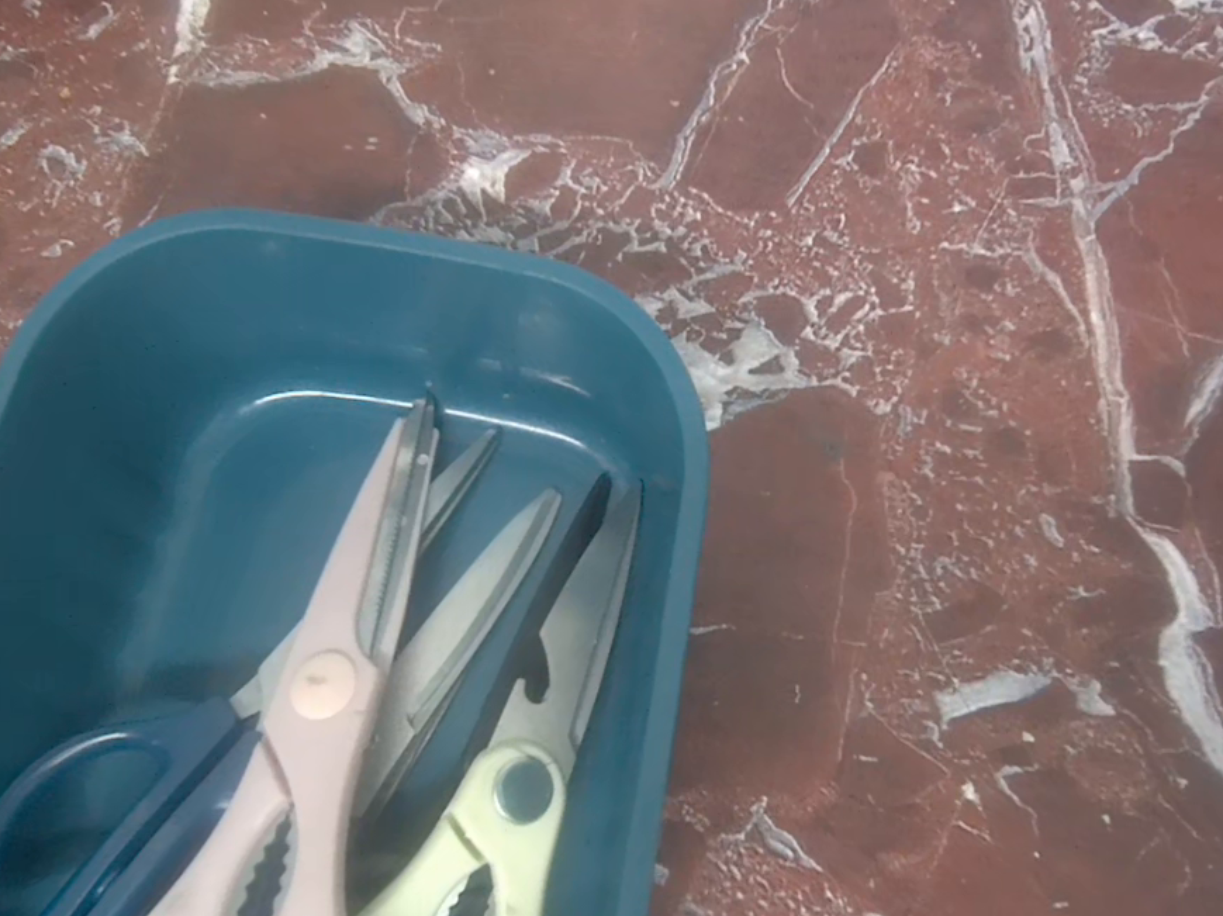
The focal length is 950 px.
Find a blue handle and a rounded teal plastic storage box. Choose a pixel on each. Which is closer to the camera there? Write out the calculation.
Blue handle: at (193, 740), depth ≈ 23.5 cm
Rounded teal plastic storage box: at (211, 372), depth ≈ 26.7 cm
Compare the depths: 23.5 < 26.7
Closer: blue handle
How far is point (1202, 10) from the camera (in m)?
0.33
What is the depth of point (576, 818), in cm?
24.8
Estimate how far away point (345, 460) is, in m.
0.28
